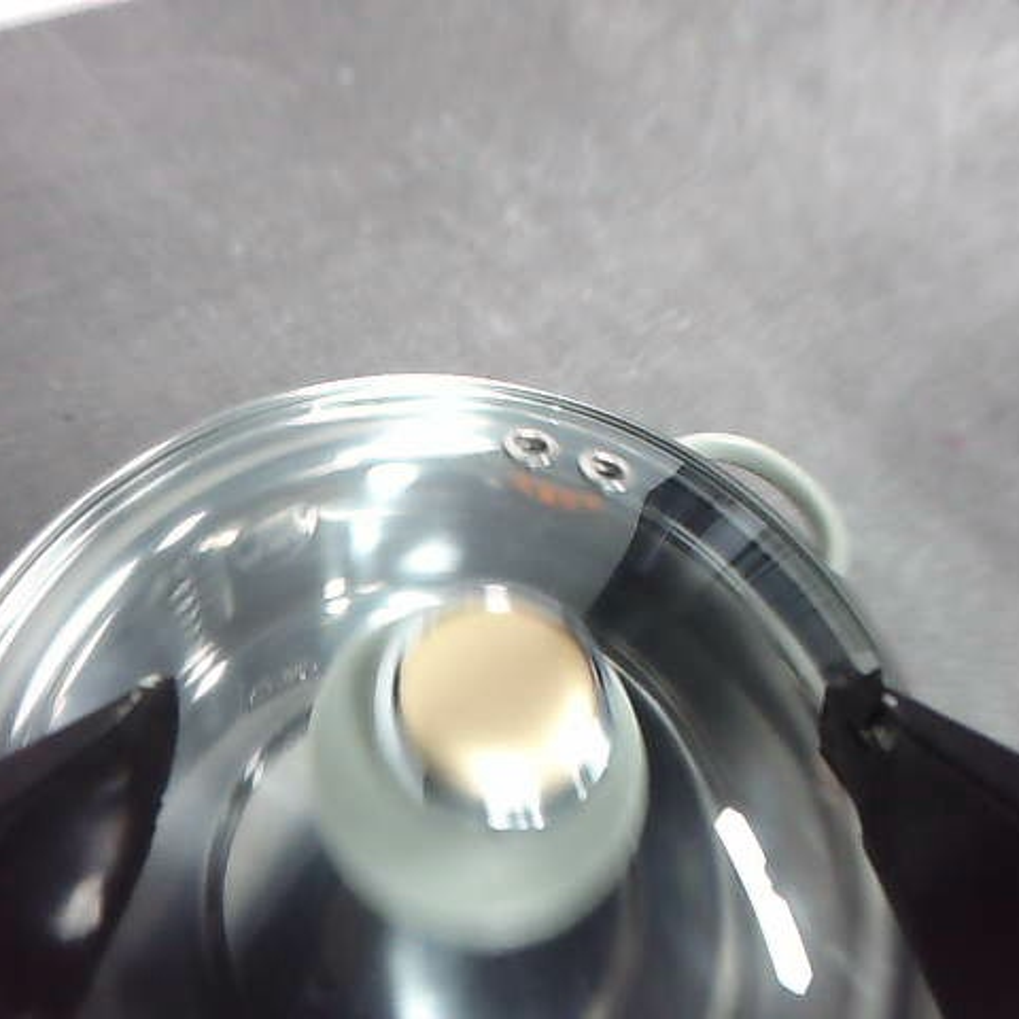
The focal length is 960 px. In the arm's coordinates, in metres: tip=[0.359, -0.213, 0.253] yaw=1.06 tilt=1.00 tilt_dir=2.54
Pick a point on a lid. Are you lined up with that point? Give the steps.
Lid: pixel (497, 652)
Spot straight below the gripper: (469, 830)
Gap right in the picture ≈ 0.005 m
Gap up in the picture ≈ 0.035 m
Picture right, in the arm's axes = (cos(yaw), sin(yaw)) = (cos(1.06), sin(1.06)) = (0.489, 0.872)
Picture up, in the arm's axes = (-sin(yaw), cos(yaw)) = (-0.872, 0.489)
Move = gap right × picture right + gap up × picture up = 0.005 × (0.489, 0.872) + 0.035 × (-0.872, 0.489) = (-0.028, 0.021) m
Goal = tip + move = (0.359, -0.213) + (-0.028, 0.021) = (0.331, -0.192) m
Length of the move = √((-0.028)² + 0.021²) = 0.035 m
Lined up (within 0.02 m)? 0.035 ≥ 0.02, so no
